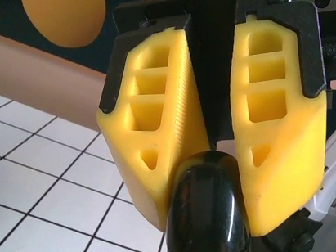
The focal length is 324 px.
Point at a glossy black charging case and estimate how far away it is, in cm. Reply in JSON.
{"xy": [207, 246], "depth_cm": 7.0}
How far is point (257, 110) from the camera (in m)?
0.09
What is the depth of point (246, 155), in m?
0.08
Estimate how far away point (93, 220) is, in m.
0.50
